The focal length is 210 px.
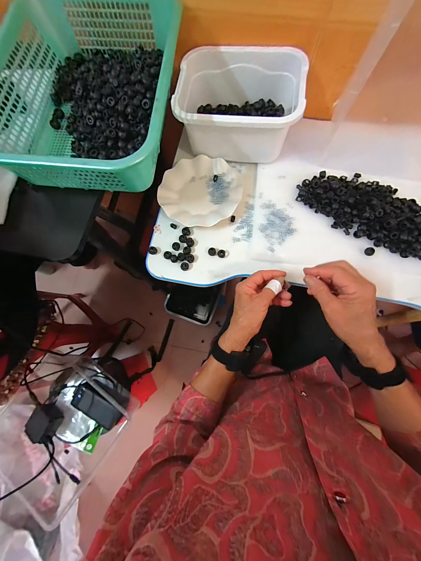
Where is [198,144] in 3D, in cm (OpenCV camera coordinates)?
(-2.7, -31.0, 46.8)

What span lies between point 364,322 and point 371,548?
20.1 centimetres

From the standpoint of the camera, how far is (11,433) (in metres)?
0.879

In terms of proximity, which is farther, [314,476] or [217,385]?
[217,385]

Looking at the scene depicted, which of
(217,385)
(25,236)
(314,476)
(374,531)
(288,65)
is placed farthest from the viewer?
(288,65)

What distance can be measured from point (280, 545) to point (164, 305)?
0.909 metres

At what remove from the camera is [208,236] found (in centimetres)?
46.1

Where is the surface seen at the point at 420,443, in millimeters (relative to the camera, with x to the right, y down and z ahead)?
(276, 215, 270)

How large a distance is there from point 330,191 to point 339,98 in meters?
0.236

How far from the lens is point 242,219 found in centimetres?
46.7

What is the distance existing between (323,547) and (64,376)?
820 mm

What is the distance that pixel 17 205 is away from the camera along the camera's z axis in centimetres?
37.7

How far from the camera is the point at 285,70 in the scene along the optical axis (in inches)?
16.99

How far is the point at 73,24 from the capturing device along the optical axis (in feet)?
1.346

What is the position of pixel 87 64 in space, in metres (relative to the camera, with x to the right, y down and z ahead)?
(-0.254, -0.447, 0.424)

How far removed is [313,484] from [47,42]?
833 millimetres

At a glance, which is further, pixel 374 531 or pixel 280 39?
pixel 280 39

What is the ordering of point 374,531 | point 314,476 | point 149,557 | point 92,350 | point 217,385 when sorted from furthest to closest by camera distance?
point 92,350 → point 217,385 → point 314,476 → point 374,531 → point 149,557

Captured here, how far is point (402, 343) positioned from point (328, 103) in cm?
91.9

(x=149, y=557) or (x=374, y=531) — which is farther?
(x=374, y=531)

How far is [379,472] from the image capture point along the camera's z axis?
237mm

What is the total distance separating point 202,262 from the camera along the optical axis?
44.5 centimetres

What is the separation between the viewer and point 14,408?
0.859 metres
